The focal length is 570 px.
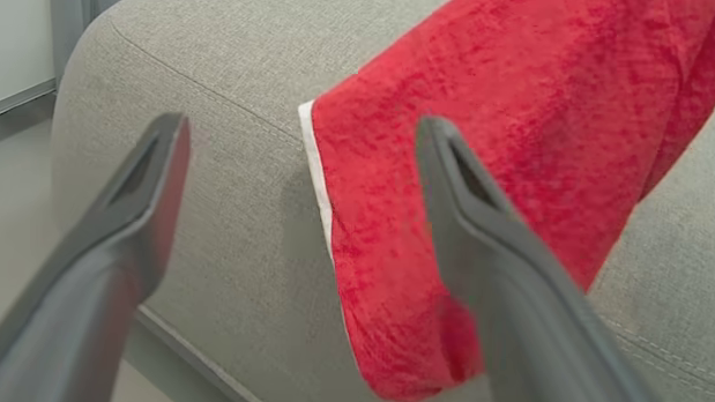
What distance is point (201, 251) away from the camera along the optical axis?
39.0 centimetres

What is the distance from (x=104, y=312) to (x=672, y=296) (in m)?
0.33

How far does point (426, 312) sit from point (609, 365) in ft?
0.64

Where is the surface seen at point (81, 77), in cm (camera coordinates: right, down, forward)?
(-21.3, -9.3, 40.5)

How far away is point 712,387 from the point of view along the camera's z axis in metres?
0.31

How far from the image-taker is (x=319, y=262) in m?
0.35

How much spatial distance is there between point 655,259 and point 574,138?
127mm

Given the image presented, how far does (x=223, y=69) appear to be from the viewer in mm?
372

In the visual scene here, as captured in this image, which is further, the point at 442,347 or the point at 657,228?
the point at 657,228

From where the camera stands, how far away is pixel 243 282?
384mm

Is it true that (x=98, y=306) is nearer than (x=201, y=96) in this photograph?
Yes

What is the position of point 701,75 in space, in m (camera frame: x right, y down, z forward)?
(0.135, -0.050, 0.231)

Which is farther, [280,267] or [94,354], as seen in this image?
[280,267]

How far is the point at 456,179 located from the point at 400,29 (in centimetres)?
36.2

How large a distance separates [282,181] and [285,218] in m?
0.02

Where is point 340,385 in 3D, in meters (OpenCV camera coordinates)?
(-0.012, 0.116, 0.383)

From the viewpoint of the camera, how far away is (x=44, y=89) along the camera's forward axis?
2.303 feet

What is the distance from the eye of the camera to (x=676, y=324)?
32.1 centimetres

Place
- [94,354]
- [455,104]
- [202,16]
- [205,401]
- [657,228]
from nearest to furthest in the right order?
[94,354]
[455,104]
[657,228]
[202,16]
[205,401]

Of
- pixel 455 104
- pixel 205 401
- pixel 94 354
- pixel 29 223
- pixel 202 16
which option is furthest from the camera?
pixel 29 223

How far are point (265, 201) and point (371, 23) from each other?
17.2cm

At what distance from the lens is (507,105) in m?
0.24

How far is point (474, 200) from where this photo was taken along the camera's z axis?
8.9 centimetres
